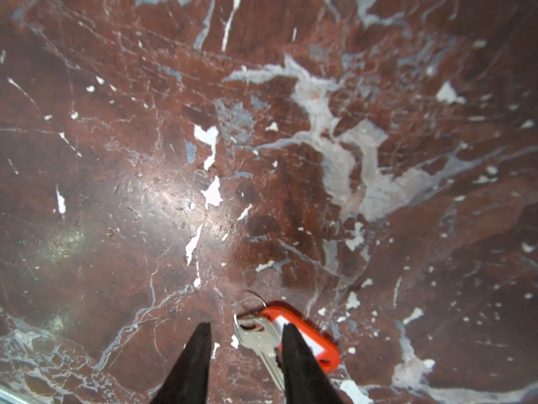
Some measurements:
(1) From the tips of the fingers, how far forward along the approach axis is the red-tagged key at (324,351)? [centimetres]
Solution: I'd say 1.2cm.
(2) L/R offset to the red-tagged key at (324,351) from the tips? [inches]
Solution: 1.7in right.
